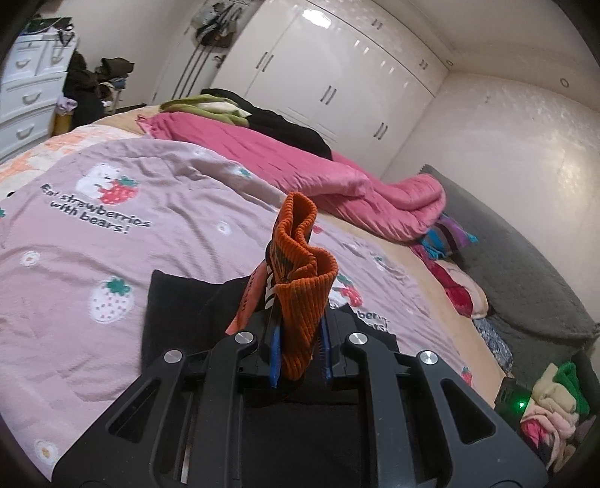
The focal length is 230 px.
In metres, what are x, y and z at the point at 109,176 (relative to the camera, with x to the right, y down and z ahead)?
(-0.420, -0.138, 0.366)

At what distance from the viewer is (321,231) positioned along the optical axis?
0.749 meters

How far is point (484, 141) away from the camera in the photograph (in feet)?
5.062

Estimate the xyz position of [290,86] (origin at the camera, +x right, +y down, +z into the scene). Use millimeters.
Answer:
(-98, -1633, 2088)

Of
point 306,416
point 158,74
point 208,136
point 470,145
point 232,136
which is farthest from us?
point 158,74

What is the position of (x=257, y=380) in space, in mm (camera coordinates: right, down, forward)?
(-14, 45, 63)

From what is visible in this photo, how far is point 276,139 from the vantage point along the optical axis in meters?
0.942

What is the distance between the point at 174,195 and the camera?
1.447 feet

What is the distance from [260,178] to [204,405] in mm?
698

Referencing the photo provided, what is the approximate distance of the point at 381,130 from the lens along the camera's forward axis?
2.519m

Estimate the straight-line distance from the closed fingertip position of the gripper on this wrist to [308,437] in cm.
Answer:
22.4

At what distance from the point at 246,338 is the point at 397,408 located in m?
0.056

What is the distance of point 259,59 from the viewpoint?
6.065 feet

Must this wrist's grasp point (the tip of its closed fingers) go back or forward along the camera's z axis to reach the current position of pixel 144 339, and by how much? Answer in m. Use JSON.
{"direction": "forward", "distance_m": 0.075}

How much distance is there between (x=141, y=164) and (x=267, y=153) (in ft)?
1.492

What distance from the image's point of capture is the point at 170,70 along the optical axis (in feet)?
6.774

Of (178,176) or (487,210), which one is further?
(487,210)

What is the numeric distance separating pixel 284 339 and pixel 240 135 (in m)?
0.871

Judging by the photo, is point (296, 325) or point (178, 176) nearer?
point (296, 325)

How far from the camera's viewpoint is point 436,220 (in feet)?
4.696

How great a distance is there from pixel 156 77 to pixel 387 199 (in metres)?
3.174

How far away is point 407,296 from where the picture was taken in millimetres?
727

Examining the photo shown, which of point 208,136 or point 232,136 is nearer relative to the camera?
point 208,136

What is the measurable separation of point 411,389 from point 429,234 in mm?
1554

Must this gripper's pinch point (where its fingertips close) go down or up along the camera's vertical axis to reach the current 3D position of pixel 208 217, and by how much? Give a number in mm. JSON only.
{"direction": "up", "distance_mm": 79}

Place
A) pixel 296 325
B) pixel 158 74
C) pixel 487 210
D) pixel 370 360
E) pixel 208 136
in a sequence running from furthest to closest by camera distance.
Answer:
pixel 158 74, pixel 487 210, pixel 208 136, pixel 296 325, pixel 370 360

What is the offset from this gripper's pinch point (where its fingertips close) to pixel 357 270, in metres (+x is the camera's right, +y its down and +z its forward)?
(0.175, 0.060, 0.547)
